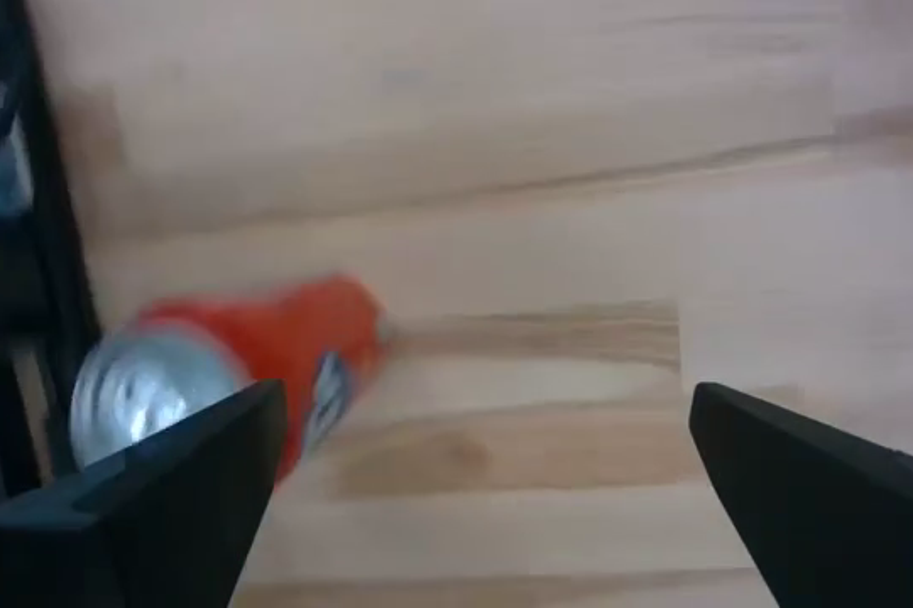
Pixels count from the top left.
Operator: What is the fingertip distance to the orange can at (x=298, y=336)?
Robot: About 82 mm.
